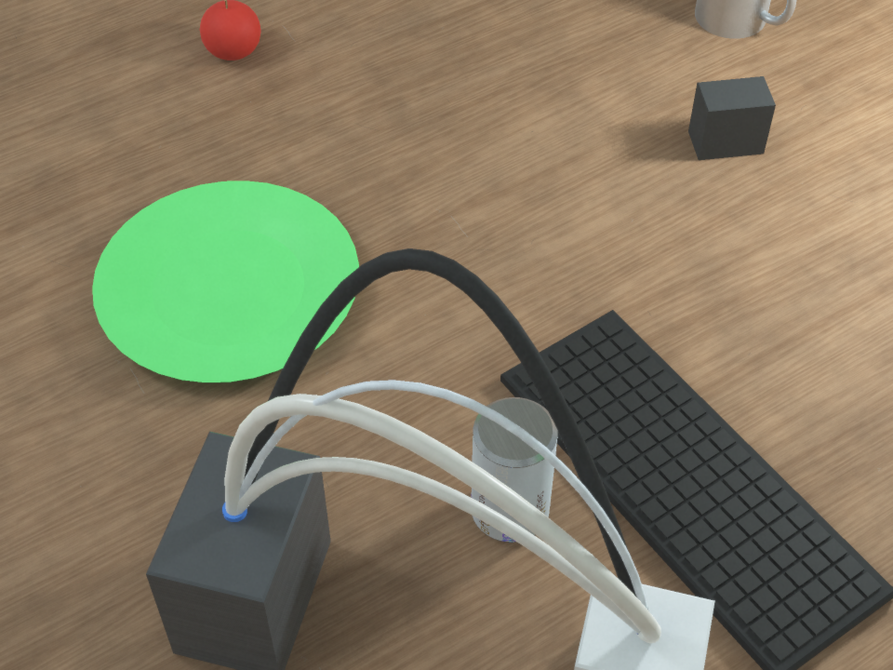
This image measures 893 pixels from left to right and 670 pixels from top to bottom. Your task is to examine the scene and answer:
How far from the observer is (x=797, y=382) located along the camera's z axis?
1.273 meters

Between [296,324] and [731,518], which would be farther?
[296,324]

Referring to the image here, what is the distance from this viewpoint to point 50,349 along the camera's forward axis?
51.08 inches

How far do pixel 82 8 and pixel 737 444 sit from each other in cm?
89.9

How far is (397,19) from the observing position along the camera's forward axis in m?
1.589

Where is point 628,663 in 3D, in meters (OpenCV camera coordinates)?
(0.129, 0.233, 1.000)

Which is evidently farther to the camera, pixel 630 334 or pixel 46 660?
pixel 630 334

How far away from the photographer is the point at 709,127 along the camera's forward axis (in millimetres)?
1412

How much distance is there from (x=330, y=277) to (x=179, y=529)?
375 millimetres

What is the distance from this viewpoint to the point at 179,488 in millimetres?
1204

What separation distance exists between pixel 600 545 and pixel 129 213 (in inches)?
22.92

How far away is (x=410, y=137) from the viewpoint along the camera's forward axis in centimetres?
147.1

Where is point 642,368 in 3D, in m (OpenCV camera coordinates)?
(0.175, 0.030, 1.262)

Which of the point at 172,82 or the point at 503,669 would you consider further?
the point at 172,82

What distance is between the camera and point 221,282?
1342mm

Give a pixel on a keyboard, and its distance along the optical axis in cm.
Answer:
(708, 499), 117.7 cm

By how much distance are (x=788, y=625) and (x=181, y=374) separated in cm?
56.1

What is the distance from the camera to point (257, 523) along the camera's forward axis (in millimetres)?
1030
